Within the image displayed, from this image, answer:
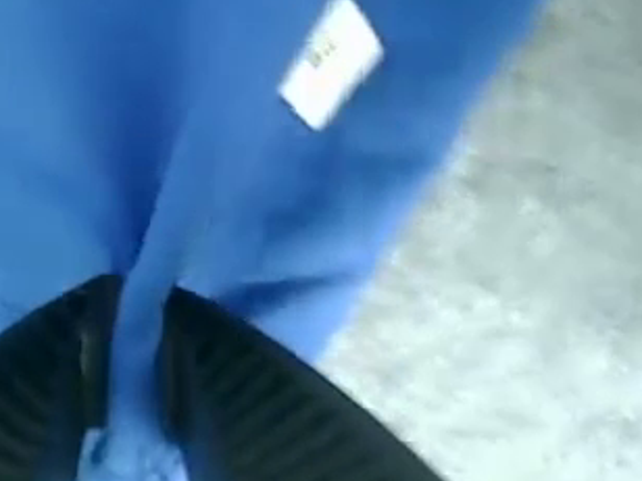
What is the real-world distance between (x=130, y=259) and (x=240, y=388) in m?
0.03

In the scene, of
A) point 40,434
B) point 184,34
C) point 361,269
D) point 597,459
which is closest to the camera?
point 40,434

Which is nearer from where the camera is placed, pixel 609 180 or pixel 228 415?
pixel 228 415

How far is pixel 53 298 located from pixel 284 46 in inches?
1.79

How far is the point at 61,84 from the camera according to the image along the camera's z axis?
0.387 ft

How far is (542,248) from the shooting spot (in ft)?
0.56

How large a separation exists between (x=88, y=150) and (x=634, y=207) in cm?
9.7

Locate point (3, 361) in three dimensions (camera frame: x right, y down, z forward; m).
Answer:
(-0.037, 0.014, 0.108)

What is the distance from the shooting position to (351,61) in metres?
0.13

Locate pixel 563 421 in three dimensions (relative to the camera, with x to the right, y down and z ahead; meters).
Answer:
(0.046, 0.034, 0.195)

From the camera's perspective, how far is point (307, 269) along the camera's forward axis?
144 mm

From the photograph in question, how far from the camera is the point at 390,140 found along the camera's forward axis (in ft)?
0.46

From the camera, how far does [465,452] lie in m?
0.19

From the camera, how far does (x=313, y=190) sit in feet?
0.45

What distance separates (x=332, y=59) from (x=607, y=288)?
0.08m

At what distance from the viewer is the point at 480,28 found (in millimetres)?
134

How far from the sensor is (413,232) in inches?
6.27

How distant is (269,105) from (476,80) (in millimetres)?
31

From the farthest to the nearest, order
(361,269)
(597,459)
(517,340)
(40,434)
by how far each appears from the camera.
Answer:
(597,459), (517,340), (361,269), (40,434)

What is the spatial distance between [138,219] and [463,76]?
0.167 feet

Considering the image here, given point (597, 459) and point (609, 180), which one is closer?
point (609, 180)

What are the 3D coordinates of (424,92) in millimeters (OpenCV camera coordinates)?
(15, -21, 137)

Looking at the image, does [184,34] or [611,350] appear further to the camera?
[611,350]
